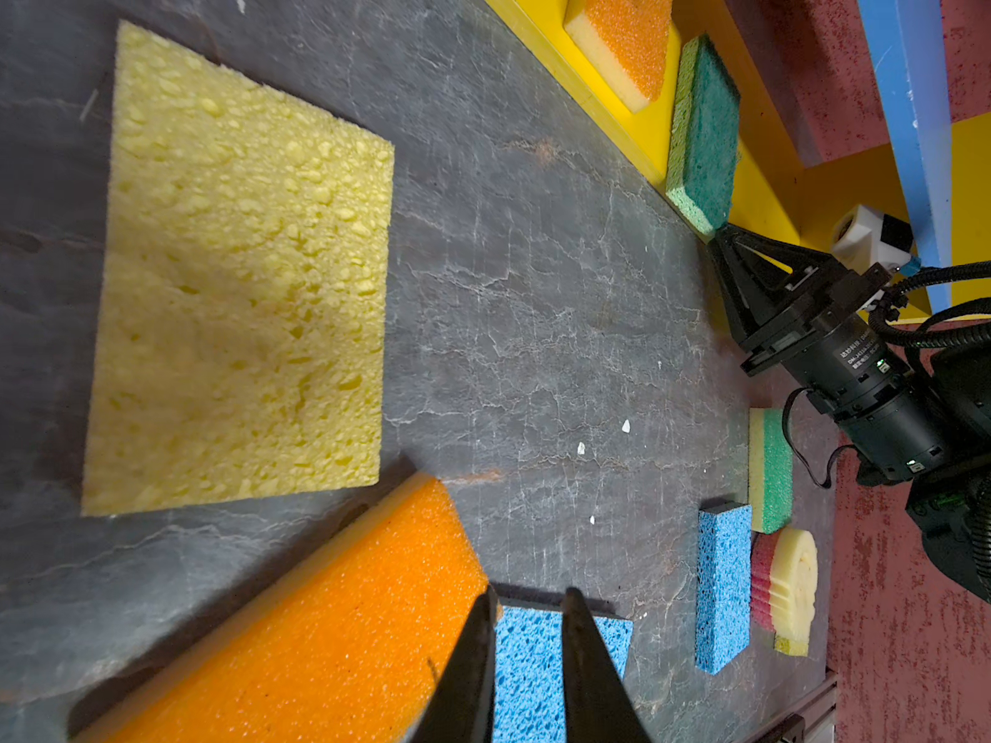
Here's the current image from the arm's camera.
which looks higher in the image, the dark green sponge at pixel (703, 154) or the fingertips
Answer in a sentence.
The dark green sponge at pixel (703, 154) is higher in the image.

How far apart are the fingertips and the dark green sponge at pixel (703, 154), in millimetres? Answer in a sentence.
From the end effector fingertips to the dark green sponge at pixel (703, 154) it is 315 mm.

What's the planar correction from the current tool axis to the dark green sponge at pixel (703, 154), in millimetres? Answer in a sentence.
Aligning the claw with the dark green sponge at pixel (703, 154) in the end effector's frame takes 129 mm right and 83 mm up.

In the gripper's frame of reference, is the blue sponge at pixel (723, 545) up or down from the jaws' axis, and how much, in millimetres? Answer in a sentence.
In the gripper frame, the vertical correction needed to align with the blue sponge at pixel (723, 545) is 194 mm down.

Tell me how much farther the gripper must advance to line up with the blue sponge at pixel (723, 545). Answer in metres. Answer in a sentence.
Moving straight along its axis, the tool tip reaches the level of the blue sponge at pixel (723, 545) after 0.194 m.

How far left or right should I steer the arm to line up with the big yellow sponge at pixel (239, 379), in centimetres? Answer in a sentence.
I need to move sideways to line up with the big yellow sponge at pixel (239, 379), and the move is 8.5 cm left.

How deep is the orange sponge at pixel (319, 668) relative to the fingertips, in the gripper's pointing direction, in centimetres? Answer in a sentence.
The forward distance from the fingertips along the gripper's pointing direction to the orange sponge at pixel (319, 668) is 2.2 cm.

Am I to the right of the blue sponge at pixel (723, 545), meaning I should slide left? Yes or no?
No.

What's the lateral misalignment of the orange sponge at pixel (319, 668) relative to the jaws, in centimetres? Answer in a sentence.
Lining my fingers up with the orange sponge at pixel (319, 668) takes a sideways move of 6.7 cm left.

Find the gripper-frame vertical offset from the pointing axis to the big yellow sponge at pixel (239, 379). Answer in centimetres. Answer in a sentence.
The up/down offset of the big yellow sponge at pixel (239, 379) from the tool axis, in the tool frame, is 3.0 cm up.

